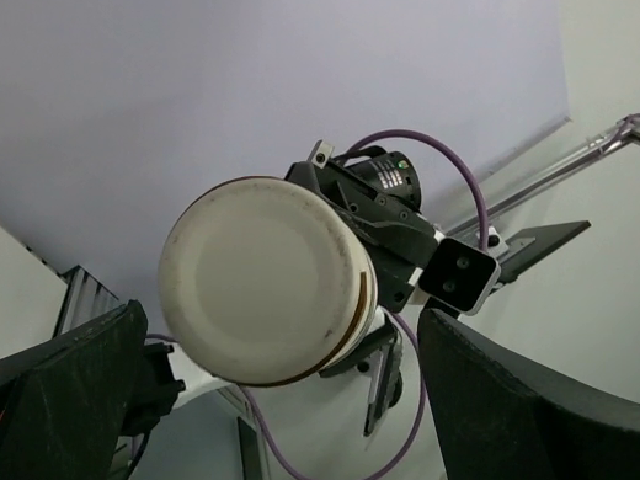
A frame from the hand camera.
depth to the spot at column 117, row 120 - 65.4 cm
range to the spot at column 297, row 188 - 14.9 cm
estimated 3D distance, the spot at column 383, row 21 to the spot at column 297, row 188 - 61.9 cm
